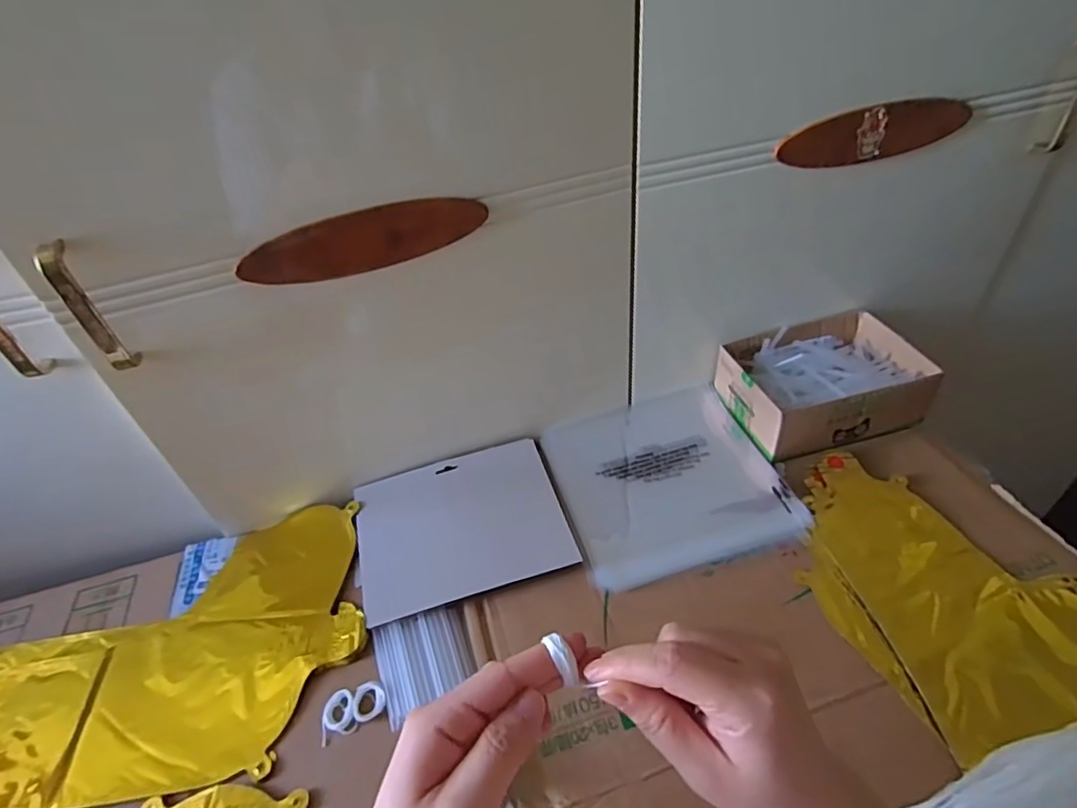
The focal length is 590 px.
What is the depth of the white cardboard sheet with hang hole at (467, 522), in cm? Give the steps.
Edges: (359, 576), (564, 512)
True size ~ 20.9 cm
Apparent size = sqrt((564 - 359)**2 + (576 - 512)**2) = 215 px
Depth = focal length * true size / apparent size = 590 * 20.9 / 215 = 57.4 cm
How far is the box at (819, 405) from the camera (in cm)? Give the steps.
Edges: (727, 409), (929, 358)
True size ~ 22.5 cm
Apparent size = sqrt((929 - 727)**2 + (409 - 358)**2) = 208 px
Depth = focal length * true size / apparent size = 590 * 22.5 / 208 = 63.8 cm
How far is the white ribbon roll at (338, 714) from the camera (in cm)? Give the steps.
Edges: (347, 688), (321, 746)
True size ~ 4.9 cm
Apparent size = sqrt((347 - 321)**2 + (746 - 688)**2) = 64 px
Depth = focal length * true size / apparent size = 590 * 4.9 / 64 = 45.2 cm
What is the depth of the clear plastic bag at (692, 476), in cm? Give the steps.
Edges: (569, 521), (770, 462)
True size ~ 21.7 cm
Apparent size = sqrt((770 - 569)**2 + (521 - 462)**2) = 209 px
Depth = focal length * true size / apparent size = 590 * 21.7 / 209 = 61.3 cm
